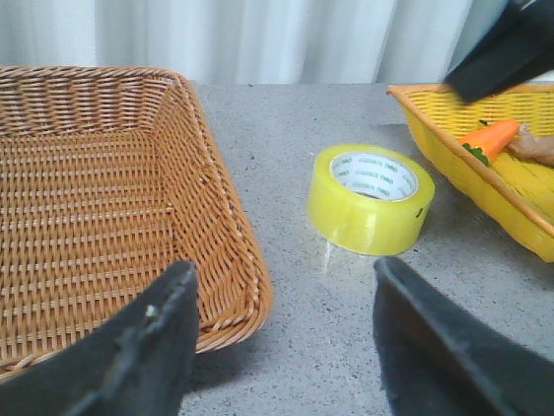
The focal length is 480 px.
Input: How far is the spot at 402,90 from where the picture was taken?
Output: roughly 21.9 inches
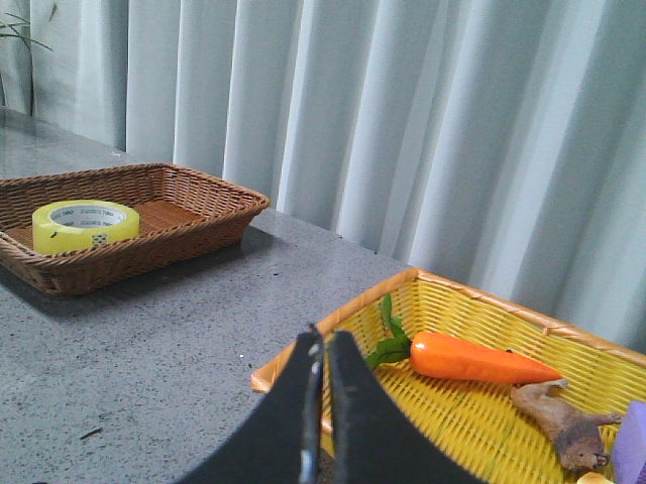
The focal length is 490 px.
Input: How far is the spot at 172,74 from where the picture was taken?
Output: roughly 38.4 inches
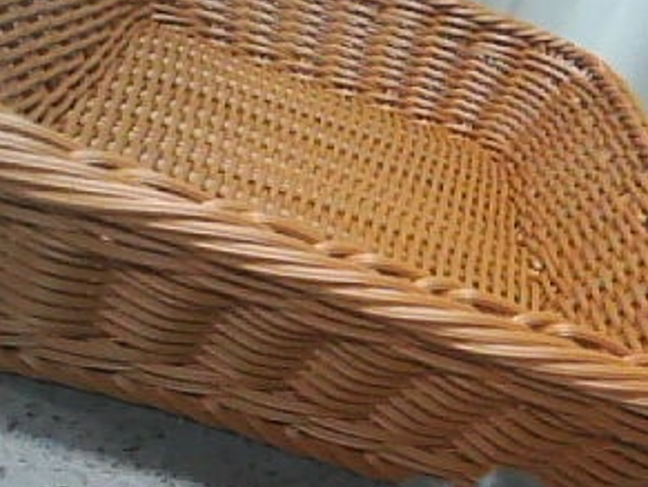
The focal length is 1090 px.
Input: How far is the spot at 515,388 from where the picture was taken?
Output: roughly 8.8 inches
